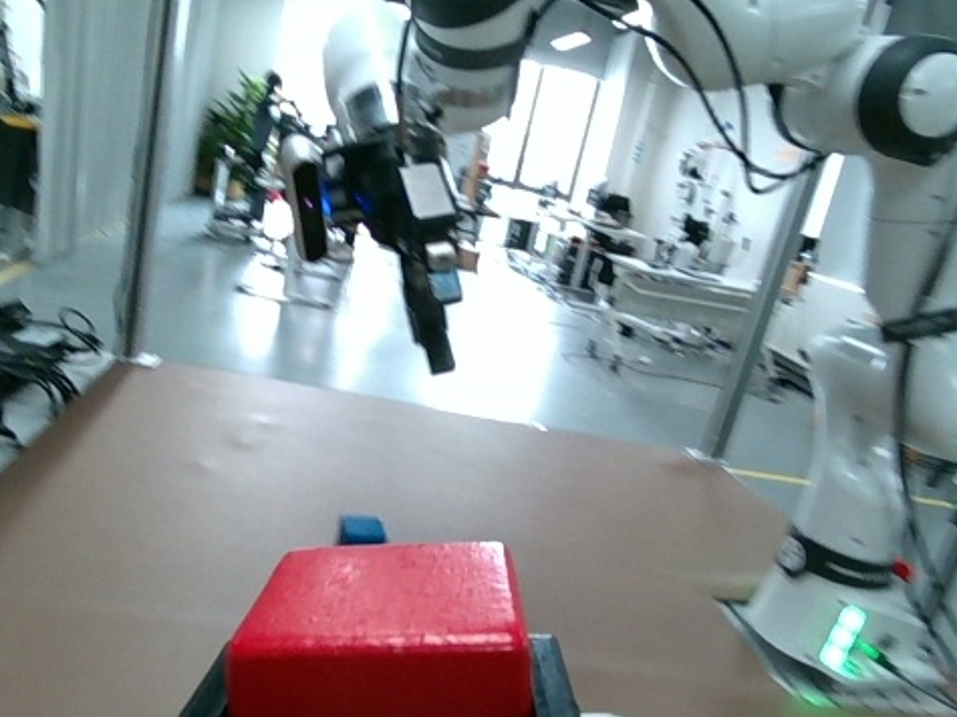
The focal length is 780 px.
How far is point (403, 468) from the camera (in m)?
1.246
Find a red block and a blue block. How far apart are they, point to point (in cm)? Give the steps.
Red block: at (379, 657), depth ≈ 12.5 cm
Blue block: at (361, 530), depth ≈ 89.7 cm
Gap in the image plane ≈ 15.0 cm
Depth gap = 89.7 - 12.5 = 77.2 cm
Distance = √(gap in the image plane² + depth gap²) = √(15.0² + 77.2²) = 78.6 cm
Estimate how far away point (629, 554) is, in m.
1.122
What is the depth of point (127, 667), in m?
0.685
